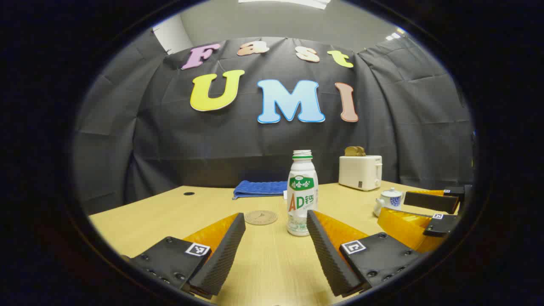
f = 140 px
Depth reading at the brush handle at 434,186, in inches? I can't find the brush handle in this picture.
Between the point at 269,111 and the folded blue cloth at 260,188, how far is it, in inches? Best guess: 17.0 inches.
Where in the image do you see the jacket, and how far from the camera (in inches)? I don't see any jacket in this image.
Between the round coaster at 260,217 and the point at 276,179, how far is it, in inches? Just about 13.2 inches.
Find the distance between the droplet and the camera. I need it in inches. I can't find the droplet in this picture.
